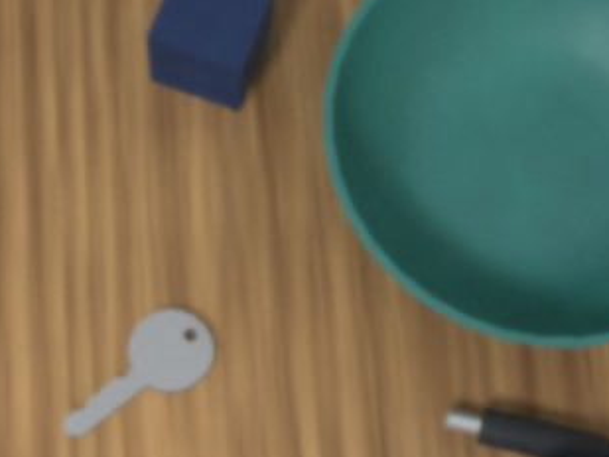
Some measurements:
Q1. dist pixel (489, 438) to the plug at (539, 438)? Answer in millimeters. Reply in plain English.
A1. From pixel (489, 438) to the plug at (539, 438) it is 15 millimetres.

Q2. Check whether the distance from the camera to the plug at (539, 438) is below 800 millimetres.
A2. yes

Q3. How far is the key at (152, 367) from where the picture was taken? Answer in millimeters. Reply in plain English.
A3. The distance from the camera to the key at (152, 367) is 424 millimetres.

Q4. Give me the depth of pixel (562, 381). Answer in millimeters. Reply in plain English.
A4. The distance from the camera to pixel (562, 381) is 434 millimetres.

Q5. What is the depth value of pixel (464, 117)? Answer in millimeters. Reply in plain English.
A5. Pixel (464, 117) appears at a camera distance of 457 millimetres.

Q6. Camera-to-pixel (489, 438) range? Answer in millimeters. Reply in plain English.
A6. The estimated depth of pixel (489, 438) from the camera is 417 millimetres.

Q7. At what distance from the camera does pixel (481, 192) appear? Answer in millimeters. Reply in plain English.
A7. Measured from the camera, pixel (481, 192) is 449 millimetres away.

